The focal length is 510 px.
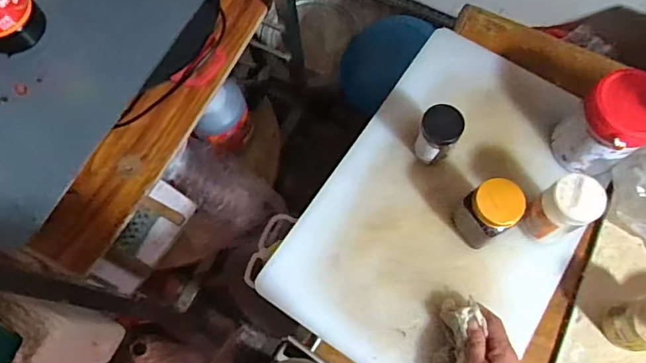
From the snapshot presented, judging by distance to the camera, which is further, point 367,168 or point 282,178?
point 282,178

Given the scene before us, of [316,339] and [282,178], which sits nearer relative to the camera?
[316,339]

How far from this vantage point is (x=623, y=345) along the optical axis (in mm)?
653

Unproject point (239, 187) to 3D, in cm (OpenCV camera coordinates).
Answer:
(-18.9, 1.3, 114.9)

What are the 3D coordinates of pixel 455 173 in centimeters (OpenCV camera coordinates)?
(20.0, -1.2, 76.1)

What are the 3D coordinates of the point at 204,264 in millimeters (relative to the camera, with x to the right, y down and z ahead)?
(-285, 200, 1227)

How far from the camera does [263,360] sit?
1.32 m

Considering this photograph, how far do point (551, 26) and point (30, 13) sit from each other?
3.478ft

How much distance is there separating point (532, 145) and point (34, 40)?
0.70 m

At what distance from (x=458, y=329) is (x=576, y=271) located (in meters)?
0.21

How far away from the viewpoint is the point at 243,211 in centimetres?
116.2

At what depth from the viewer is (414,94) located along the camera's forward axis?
2.678 feet

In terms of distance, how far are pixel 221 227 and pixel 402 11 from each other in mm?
736

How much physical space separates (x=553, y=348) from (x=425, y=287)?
0.604ft

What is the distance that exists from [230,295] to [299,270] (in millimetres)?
555

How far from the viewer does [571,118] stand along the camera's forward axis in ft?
2.35

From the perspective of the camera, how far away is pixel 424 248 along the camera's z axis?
0.73 metres

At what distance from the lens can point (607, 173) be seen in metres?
0.75

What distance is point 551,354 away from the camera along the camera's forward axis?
0.68 m

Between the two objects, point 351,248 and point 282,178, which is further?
point 282,178

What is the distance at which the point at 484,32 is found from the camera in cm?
87.2
